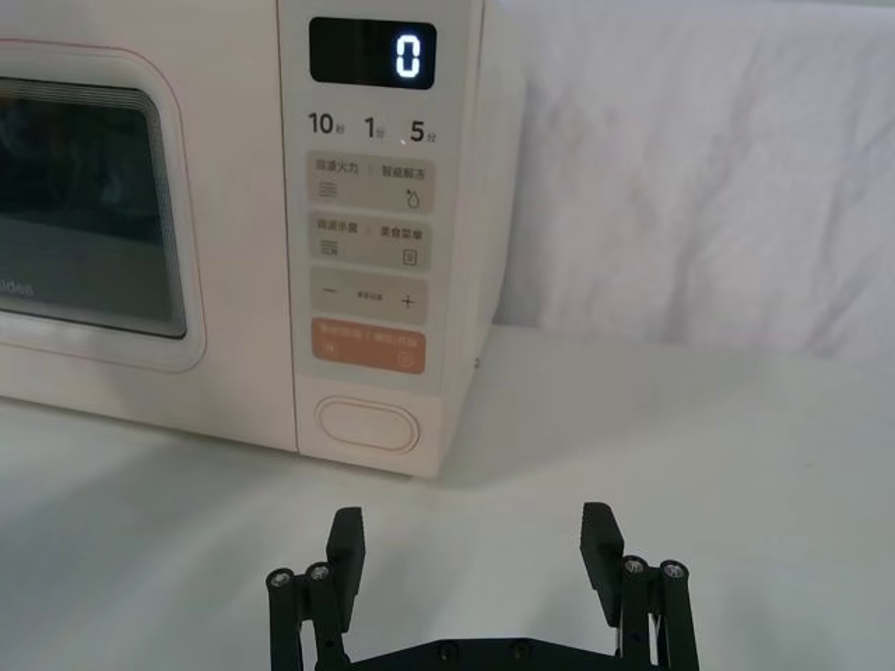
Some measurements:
The actual length of the button is close to 2.2 inches.
As the crow flies, the button seen at (x=367, y=424) to the orange key seen at (x=367, y=345) is 1.8 inches.
Looking through the camera, the orange key is about 10.7 inches away.
